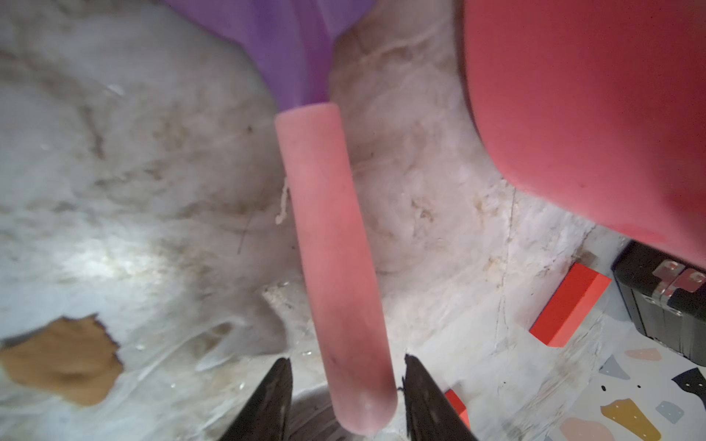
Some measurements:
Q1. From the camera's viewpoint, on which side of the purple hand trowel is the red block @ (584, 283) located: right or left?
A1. Right

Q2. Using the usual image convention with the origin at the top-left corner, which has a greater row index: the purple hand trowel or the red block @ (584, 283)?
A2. The red block

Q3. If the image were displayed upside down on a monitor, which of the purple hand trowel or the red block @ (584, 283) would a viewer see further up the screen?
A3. The red block

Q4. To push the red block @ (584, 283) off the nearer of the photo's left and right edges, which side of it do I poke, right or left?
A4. Left

